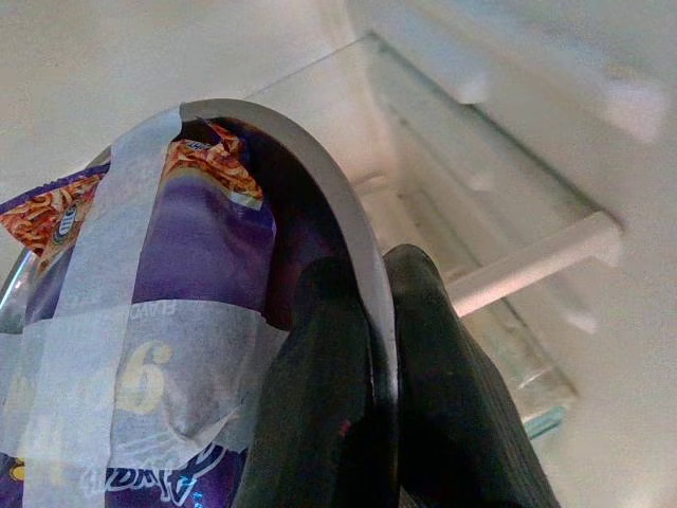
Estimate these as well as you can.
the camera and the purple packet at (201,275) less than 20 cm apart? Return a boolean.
true

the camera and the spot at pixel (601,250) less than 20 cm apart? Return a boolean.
true

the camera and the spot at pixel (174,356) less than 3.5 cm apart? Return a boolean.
false

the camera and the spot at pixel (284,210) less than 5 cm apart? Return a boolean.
false

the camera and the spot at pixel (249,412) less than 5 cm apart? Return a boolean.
false

